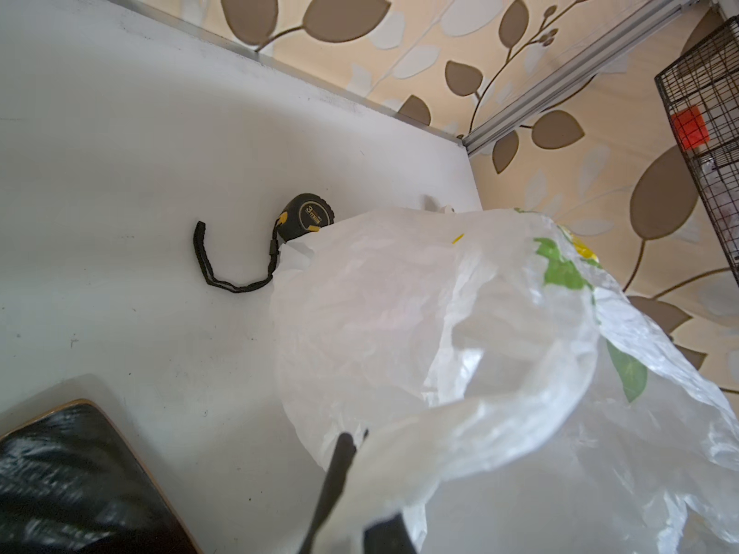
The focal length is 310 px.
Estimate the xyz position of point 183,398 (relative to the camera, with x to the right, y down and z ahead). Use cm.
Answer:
(-15.5, 9.5, 25.3)

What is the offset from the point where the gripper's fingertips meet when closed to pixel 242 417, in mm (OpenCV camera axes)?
(-112, 68, 183)

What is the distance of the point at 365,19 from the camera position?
0.42 meters

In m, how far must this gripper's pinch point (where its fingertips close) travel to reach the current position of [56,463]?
0.22

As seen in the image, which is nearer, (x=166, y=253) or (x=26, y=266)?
(x=26, y=266)

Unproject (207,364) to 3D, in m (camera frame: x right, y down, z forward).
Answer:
(-0.144, 0.073, 0.270)

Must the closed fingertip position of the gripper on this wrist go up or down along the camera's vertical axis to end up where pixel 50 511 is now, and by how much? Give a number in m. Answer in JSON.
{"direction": "down", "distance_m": 0.083}

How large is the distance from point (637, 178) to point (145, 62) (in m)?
0.73

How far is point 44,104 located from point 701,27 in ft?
2.72

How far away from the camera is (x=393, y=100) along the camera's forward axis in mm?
567

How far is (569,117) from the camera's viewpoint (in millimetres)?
619

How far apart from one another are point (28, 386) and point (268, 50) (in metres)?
0.43

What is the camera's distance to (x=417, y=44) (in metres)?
0.47

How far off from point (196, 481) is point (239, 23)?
471mm

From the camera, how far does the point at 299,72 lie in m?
0.46

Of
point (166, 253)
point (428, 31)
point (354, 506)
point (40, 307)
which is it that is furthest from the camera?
point (428, 31)

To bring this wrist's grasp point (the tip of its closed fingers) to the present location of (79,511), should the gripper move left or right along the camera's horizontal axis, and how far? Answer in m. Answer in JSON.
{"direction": "left", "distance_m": 0.180}

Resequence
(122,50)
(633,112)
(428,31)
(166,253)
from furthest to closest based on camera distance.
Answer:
(633,112) → (428,31) → (122,50) → (166,253)

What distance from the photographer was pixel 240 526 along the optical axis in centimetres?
25.5

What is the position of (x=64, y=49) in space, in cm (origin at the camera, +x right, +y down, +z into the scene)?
(-26.9, -18.7, 26.3)

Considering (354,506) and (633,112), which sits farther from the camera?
(633,112)

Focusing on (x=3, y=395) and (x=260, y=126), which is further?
(x=260, y=126)

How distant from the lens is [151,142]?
0.947ft

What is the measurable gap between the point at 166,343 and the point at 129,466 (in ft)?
0.28

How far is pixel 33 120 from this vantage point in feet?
0.78

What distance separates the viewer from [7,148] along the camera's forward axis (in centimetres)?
22.3

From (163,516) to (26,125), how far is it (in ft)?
0.97
